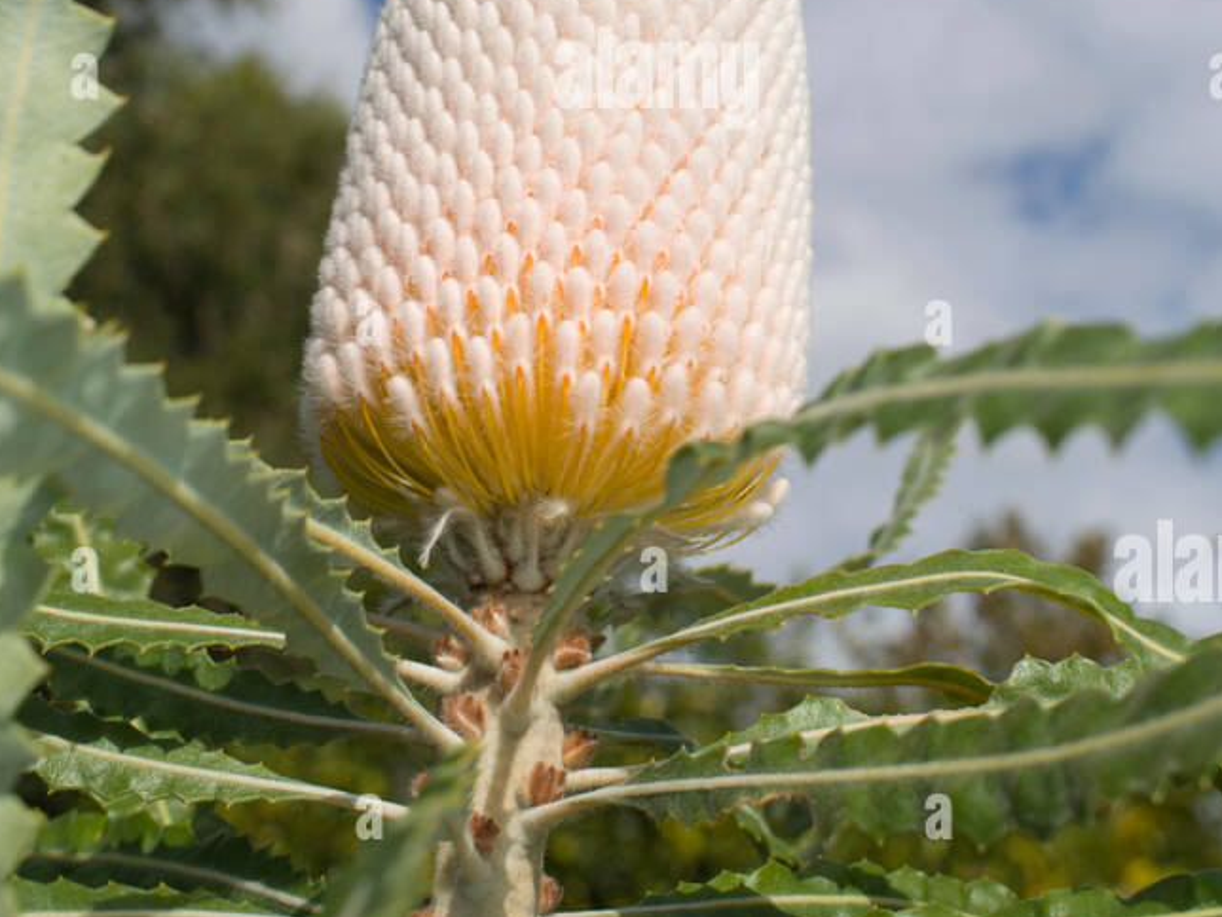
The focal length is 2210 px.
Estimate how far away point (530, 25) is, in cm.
34.9
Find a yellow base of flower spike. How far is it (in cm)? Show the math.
Pixel: (522, 464)
Endpoints: (321, 443), (763, 496)
Size in pixels = √((763 − 321)² + (496 − 443)²) = 445 px
Physical size ≈ 6.9 cm
Distance from the camera = focal length × physical size ÷ size in pixels = 2210 × 6.9 ÷ 445 = 34.3 cm
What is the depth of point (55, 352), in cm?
23.2
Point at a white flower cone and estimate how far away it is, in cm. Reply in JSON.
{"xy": [570, 196], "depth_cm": 33.1}
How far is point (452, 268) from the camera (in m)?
0.33
